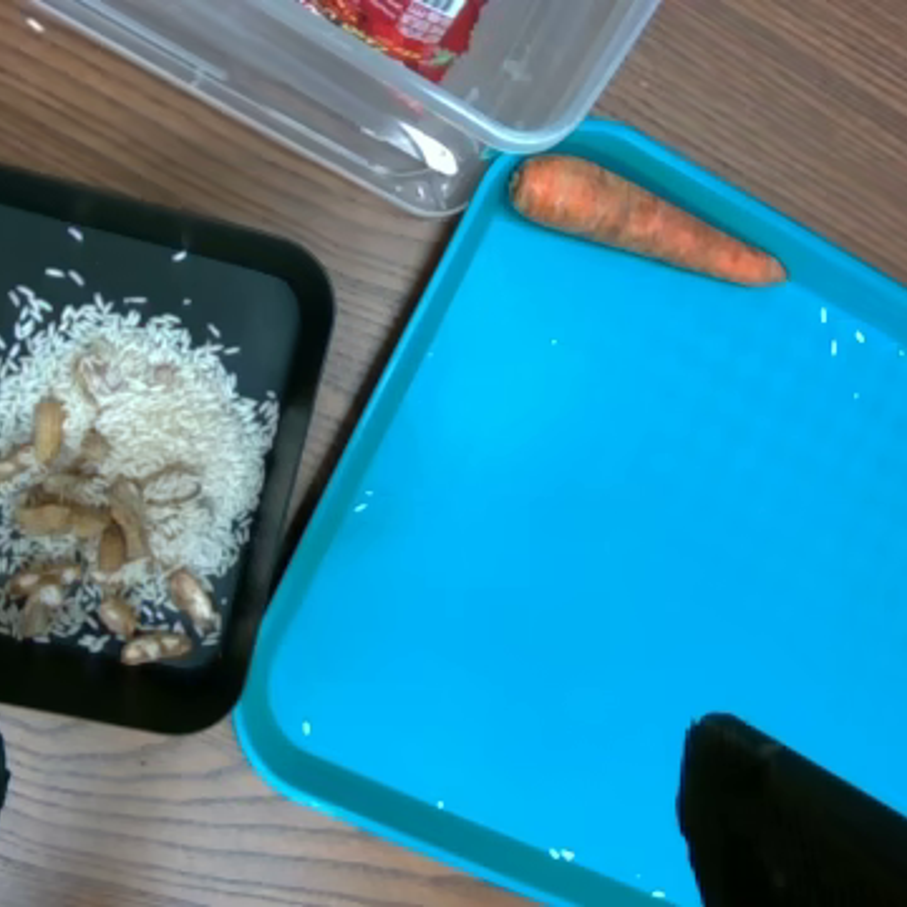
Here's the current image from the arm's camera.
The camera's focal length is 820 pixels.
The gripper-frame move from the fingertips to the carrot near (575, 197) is 86 millimeters to the right, 25 millimeters up and 246 millimeters forward.
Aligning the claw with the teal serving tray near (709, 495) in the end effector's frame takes 158 millimeters to the right and 99 millimeters down.
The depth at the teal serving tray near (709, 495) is 354 millimeters.
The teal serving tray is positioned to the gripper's right.
